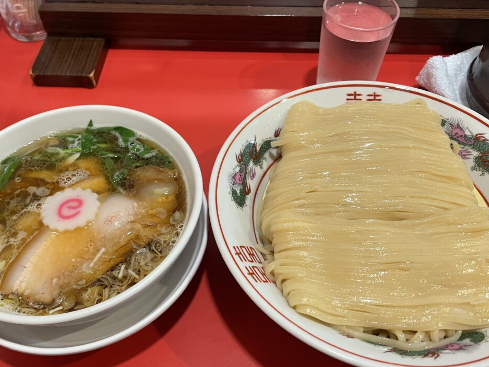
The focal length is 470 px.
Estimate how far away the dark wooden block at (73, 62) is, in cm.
52.0
